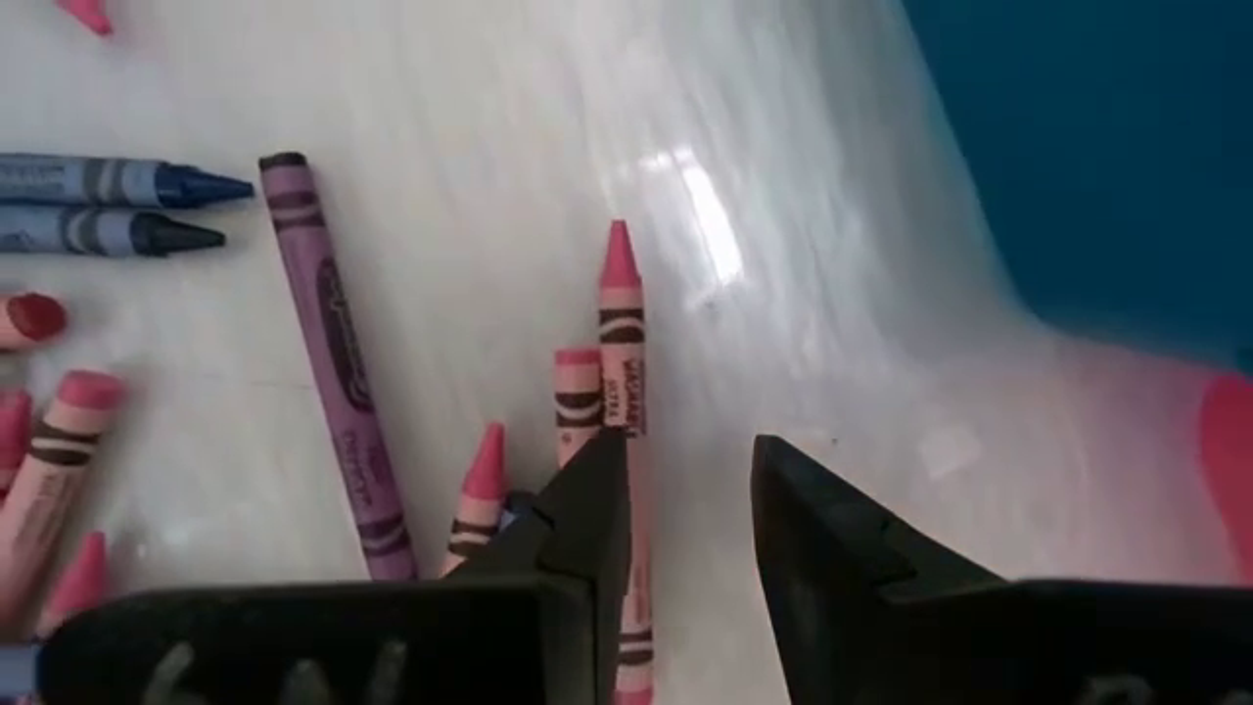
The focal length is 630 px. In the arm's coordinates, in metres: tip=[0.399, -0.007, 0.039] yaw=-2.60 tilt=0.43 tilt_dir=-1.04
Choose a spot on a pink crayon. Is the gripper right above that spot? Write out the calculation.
Pink crayon: at (623, 400)
Going straight down, the gripper lands at: (688, 457)
Error right in the picture ≈ -0.012 m
Error up in the picture ≈ 0.011 m
Picture right, in the arm's axes = (cos(yaw), sin(yaw)) = (cos(-2.60), sin(-2.60)) = (-0.857, -0.516)
Picture up, in the arm's axes = (-sin(yaw), cos(yaw)) = (0.516, -0.857)
Move = error right · picture right + error up · picture up = -0.012 · (-0.857, -0.516) + 0.011 · (0.516, -0.857) = (0.016, -0.003) m
New position = tip + move = (0.399, -0.007) + (0.016, -0.003) = (0.415, -0.010) m
Length of the move = √(0.016² + (-0.003)²) = 0.016 m
Lined up (within 0.02 m)? 0.016 < 0.02, so yes
